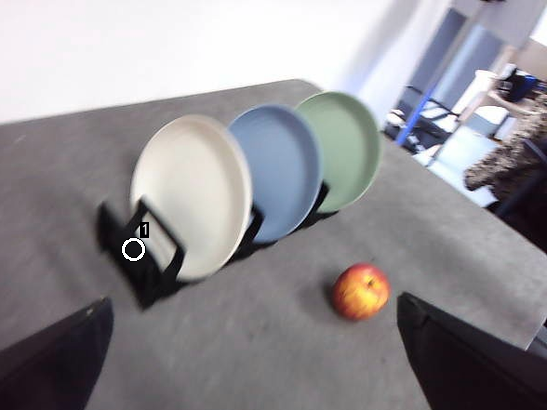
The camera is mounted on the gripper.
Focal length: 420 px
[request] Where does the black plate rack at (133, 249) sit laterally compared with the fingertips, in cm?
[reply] 14.9 centimetres to the left
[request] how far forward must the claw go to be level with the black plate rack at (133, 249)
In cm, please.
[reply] 35.9 centimetres
